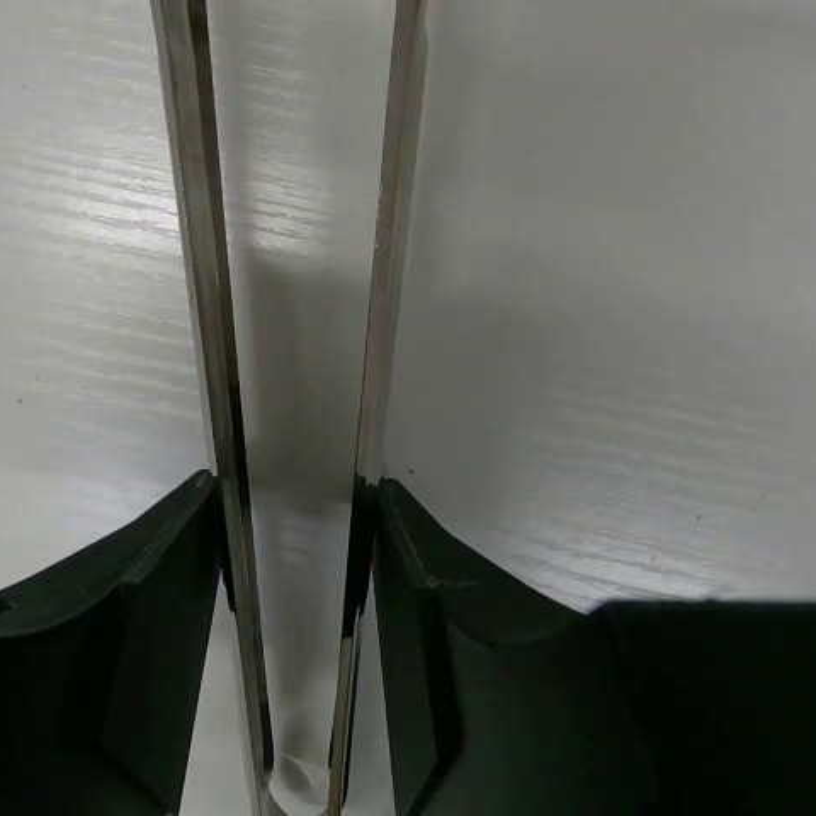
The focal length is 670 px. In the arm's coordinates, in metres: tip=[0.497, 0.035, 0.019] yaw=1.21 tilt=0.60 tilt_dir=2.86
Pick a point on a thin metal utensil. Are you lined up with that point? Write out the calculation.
Thin metal utensil: pixel (410, 34)
Where the gripper would land if it went straight down: (295, 484)
Error right in the picture ≈ 0.022 m
Error up in the picture ≈ 0.091 m
Picture right, in the arm's axes = (cos(yaw), sin(yaw)) = (cos(1.21), sin(1.21)) = (0.353, 0.936)
Picture up, in the arm's axes = (-sin(yaw), cos(yaw)) = (-0.936, 0.353)
Move = error right × picture right + error up × picture up = 0.022 × (0.353, 0.936) + 0.091 × (-0.936, 0.353) = (-0.077, 0.053) m
New position = tip + move = (0.497, 0.035) + (-0.077, 0.053) = (0.420, 0.088) m
Length of the move = √((-0.077)² + 0.053²) = 0.093 m
Lined up (within 0.02 m)? 0.093 ≥ 0.02, so no
